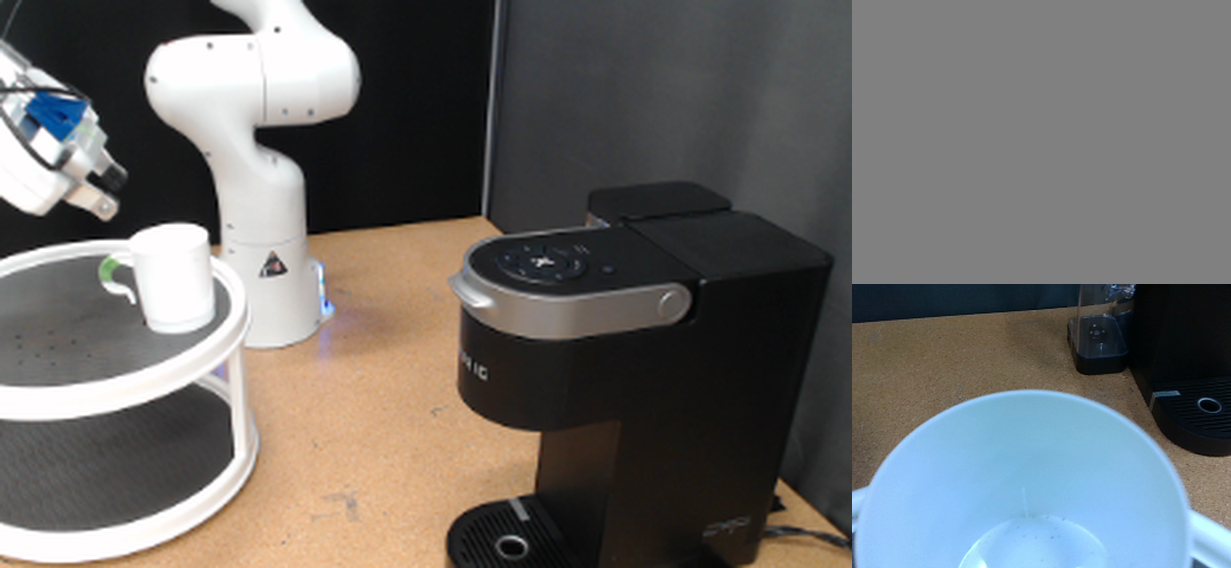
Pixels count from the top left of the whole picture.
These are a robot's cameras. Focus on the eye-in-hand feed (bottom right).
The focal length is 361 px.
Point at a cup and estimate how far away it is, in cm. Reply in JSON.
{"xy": [1029, 485], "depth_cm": 13.6}
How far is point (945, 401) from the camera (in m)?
0.495
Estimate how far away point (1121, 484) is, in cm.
10.7
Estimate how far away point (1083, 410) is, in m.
0.102
